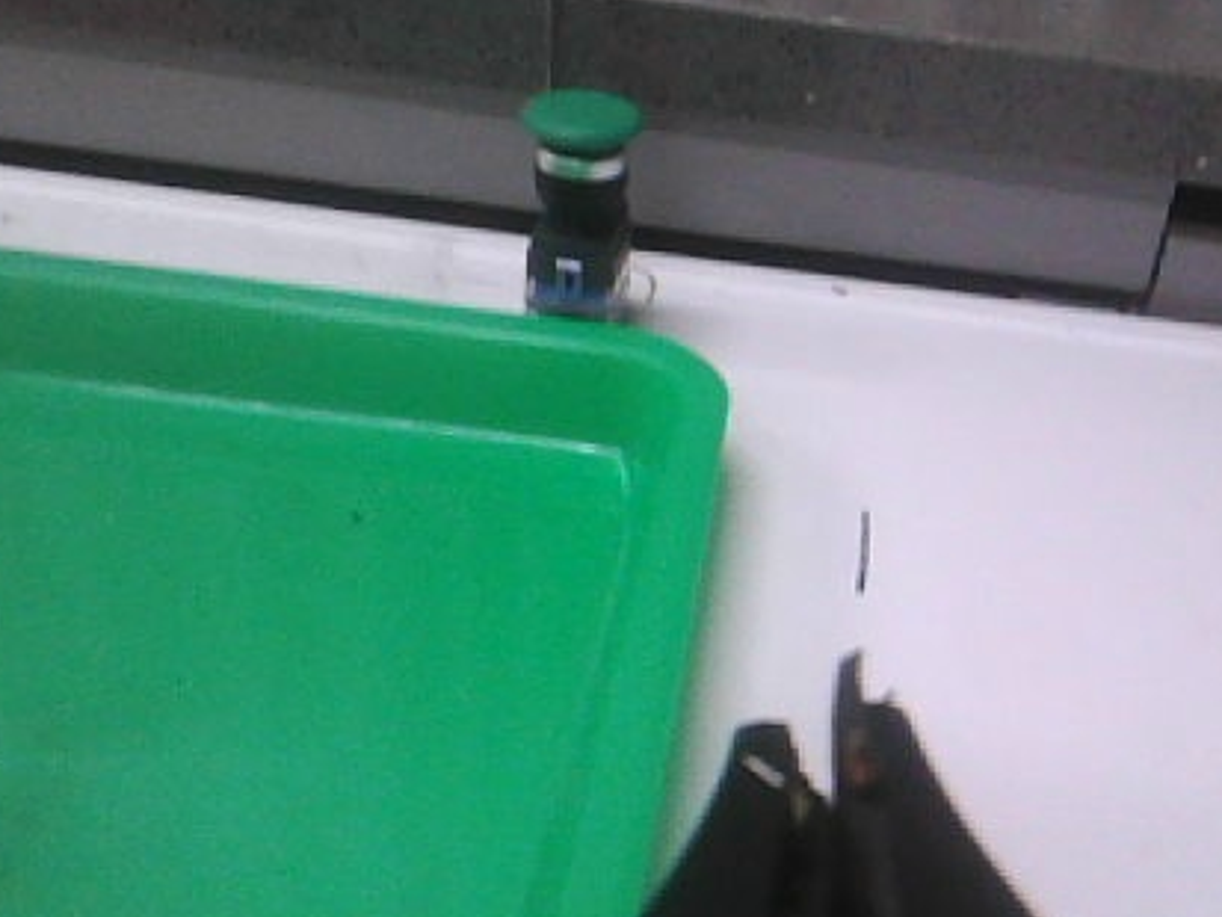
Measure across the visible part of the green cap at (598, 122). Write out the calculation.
True size ≈ 3.5 cm
Endpoints: (525, 122), (640, 122)
Size in pixels = 640 - 525 = 115 px
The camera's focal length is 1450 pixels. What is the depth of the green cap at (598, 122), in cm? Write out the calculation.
Distance = focal length × true size / size in pixels = 1450 × 3.5 / 115 = 44.1 cm
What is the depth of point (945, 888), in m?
0.09
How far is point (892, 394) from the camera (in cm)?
48.0
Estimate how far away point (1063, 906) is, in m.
0.31
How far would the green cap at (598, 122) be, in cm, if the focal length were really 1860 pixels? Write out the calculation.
Distance = focal length × true size / size in pixels = 1860 × 3.5 / 115 = 56.6 cm
